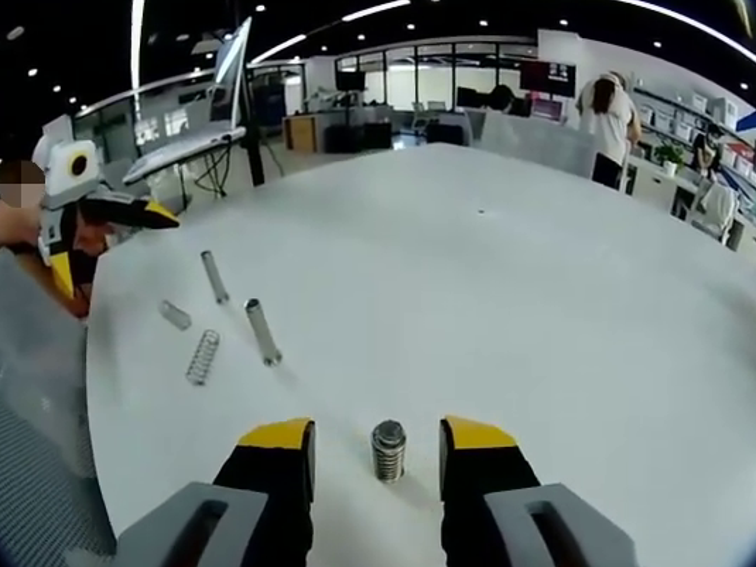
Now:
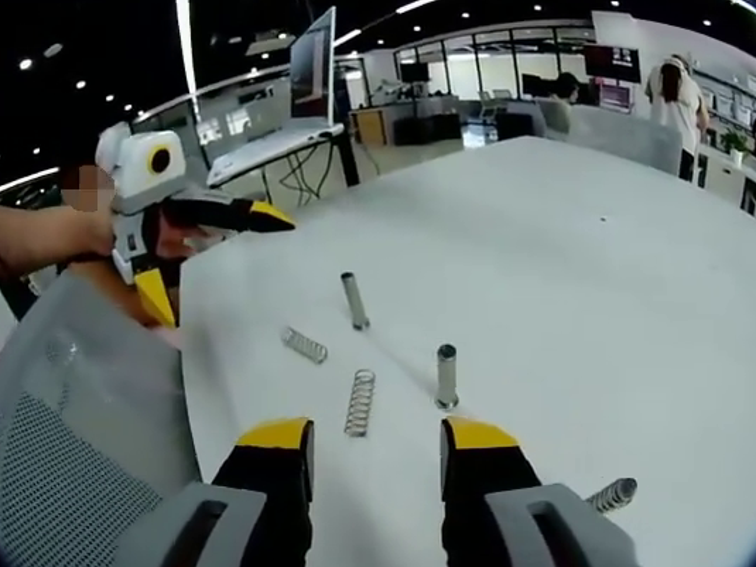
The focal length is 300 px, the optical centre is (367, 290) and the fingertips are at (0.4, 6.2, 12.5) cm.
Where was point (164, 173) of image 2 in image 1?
[81, 176]
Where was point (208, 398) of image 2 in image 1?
[102, 366]
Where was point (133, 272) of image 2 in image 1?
[50, 255]
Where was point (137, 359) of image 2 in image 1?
[55, 336]
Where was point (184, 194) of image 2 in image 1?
[96, 194]
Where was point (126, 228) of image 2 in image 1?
[49, 221]
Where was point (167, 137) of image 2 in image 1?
[86, 146]
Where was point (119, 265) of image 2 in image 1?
[42, 250]
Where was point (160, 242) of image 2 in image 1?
[77, 236]
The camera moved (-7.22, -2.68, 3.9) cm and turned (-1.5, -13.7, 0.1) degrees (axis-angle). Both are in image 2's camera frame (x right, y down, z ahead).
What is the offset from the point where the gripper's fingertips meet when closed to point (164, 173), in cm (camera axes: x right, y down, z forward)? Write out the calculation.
Match in image 1: (81, 176)
Lens distortion: too large to triangulate
Depth ≈ 19.1 cm
Right of the camera ≈ -16.7 cm
Down from the camera ≈ -9.6 cm
From the fingertips = (right, down, depth) - fingertips = (-16.7, -9.6, 19.1) - (0.4, 6.2, 12.5) = (-17.1, -15.8, 6.6) cm
If I closed now, would that point be between the fingertips? no
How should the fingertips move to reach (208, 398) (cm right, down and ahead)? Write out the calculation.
Match in image 1: (102, 366)
Lens distortion: too large to triangulate
Depth ≈ 23.8 cm
Right of the camera ≈ -14.8 cm
Down from the camera ≈ 10.0 cm
From the fingertips = (right, down, depth) - fingertips = (-14.8, 10.0, 23.8) - (0.4, 6.2, 12.5) = (-15.2, 3.8, 11.3) cm
If I closed now, would that point be between the fingertips? no
